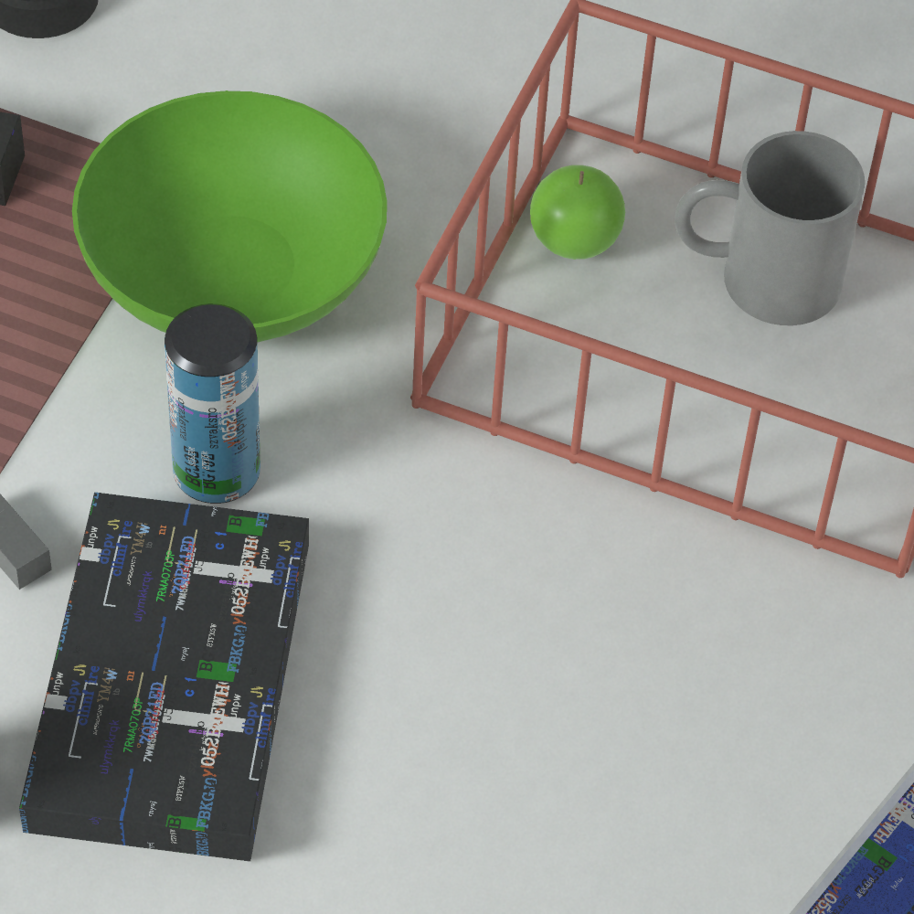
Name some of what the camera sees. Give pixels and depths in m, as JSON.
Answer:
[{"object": "bowl", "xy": [230, 210], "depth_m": 1.952}, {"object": "box", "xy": [167, 677], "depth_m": 1.715}]

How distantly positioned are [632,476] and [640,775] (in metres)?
0.20

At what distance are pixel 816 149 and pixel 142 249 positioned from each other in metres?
0.43

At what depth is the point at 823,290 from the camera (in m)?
1.90

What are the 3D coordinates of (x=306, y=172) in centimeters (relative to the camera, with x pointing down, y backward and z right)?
(-18.4, -195.0, -9.7)

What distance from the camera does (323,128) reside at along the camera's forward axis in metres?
1.93

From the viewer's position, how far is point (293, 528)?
5.837 ft

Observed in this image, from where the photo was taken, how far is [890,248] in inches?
77.30

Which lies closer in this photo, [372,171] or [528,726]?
[528,726]

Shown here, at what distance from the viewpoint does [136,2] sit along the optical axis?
6.784 ft

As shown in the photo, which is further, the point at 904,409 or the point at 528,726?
the point at 904,409

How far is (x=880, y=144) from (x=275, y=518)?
459 millimetres

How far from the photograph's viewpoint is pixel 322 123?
1933mm

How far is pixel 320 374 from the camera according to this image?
1885 millimetres

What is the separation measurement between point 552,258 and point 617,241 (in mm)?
45

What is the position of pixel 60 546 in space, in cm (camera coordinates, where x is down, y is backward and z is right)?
(5.3, -180.1, -23.6)

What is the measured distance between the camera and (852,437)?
172.5cm
